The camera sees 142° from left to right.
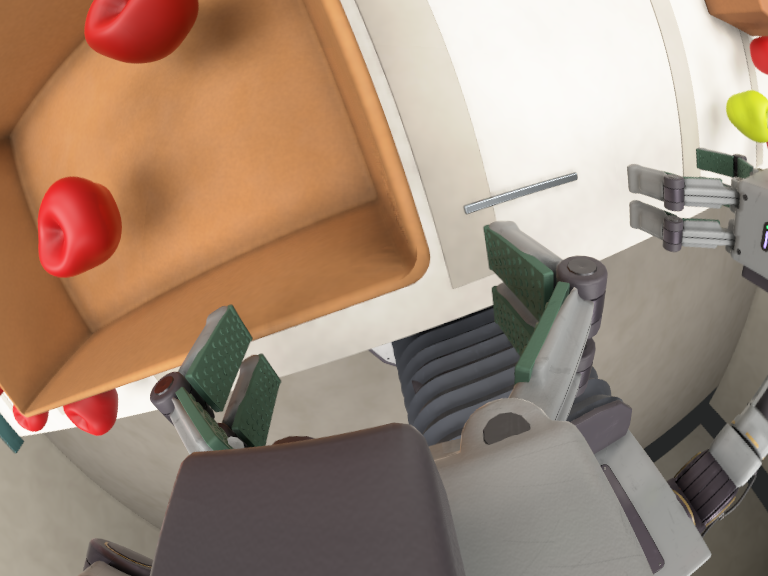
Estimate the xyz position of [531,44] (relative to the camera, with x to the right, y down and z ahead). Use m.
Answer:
(0.185, -0.305, 0.270)

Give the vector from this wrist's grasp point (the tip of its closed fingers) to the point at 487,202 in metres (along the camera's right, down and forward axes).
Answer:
(0.134, -0.116, 0.219)

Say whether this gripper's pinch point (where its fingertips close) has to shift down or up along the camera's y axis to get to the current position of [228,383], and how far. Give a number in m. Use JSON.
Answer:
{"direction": "down", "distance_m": 0.026}

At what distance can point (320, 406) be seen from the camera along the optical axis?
1.535m

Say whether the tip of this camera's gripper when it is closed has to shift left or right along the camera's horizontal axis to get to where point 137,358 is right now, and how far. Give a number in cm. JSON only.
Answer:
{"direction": "left", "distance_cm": 18.3}

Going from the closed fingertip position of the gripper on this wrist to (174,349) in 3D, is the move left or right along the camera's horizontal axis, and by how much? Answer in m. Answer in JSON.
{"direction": "left", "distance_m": 0.131}

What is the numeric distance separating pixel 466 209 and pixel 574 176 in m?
0.170

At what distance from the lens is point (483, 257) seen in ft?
1.277

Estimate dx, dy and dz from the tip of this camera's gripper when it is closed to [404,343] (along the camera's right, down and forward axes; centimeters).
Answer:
(4.6, 9.4, 44.5)

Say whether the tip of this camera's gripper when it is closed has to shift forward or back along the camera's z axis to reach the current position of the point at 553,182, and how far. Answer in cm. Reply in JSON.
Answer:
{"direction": "forward", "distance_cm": 21.3}

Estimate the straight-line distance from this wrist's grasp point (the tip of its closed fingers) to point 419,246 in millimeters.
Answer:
40

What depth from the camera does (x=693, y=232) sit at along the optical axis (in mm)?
131

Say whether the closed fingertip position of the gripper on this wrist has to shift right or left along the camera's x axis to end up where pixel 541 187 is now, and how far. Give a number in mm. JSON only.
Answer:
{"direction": "right", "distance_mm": 211}

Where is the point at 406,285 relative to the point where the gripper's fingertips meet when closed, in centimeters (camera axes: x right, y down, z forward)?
(1.8, -1.3, 1.7)

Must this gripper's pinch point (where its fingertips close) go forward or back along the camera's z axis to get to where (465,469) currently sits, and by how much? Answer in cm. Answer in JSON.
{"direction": "back", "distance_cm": 9.5}

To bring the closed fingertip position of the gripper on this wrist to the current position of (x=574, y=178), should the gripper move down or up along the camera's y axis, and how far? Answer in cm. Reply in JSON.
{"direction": "up", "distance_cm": 16.1}

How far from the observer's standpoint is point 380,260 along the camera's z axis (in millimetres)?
175

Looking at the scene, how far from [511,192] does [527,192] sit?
2.4 centimetres

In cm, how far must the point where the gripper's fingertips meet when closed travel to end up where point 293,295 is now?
6.0
